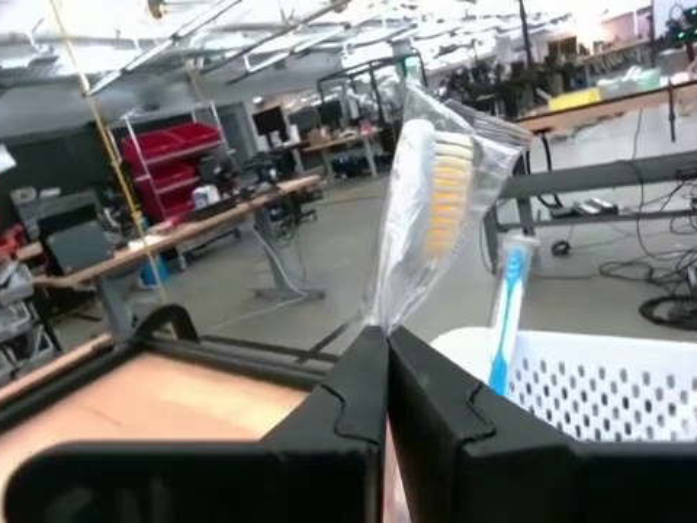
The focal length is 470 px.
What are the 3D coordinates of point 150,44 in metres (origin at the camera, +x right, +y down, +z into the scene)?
(-2.091, -2.284, 4.857)

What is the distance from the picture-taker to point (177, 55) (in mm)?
5159

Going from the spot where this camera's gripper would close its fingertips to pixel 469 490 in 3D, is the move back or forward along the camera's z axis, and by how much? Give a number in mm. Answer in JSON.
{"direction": "back", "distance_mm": 53}

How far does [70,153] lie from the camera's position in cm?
450.4

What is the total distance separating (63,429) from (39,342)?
5.798 ft

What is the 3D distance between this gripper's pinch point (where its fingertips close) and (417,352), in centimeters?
2.2

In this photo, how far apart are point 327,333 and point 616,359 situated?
2.395m

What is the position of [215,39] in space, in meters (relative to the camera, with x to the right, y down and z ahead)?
(-1.503, -2.495, 5.231)

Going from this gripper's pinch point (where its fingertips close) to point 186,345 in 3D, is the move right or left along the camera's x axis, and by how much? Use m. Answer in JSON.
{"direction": "left", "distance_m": 0.228}

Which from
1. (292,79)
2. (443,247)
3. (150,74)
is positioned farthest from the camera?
(292,79)

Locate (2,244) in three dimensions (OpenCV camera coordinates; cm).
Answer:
(-143.7, -6.9, 188.8)

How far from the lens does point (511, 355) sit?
11.90 inches

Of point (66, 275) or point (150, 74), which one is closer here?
point (66, 275)

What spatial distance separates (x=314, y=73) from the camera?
5534 millimetres

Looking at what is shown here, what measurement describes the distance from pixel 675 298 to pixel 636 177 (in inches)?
21.85

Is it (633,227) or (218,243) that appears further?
(218,243)

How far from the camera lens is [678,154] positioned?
6.679ft

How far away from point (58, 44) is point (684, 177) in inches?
197.95

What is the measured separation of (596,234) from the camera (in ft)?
9.484

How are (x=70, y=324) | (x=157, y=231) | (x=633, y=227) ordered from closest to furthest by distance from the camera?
(x=157, y=231) < (x=633, y=227) < (x=70, y=324)

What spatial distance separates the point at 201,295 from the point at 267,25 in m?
3.262

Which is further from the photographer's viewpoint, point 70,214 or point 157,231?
point 157,231

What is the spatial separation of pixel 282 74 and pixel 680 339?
4922 millimetres

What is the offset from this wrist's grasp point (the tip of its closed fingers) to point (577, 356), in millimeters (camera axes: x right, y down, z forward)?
(126, 37, 168)

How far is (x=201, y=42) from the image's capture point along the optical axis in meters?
5.181

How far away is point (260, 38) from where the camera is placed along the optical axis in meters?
5.310

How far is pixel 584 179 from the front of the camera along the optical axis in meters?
2.303
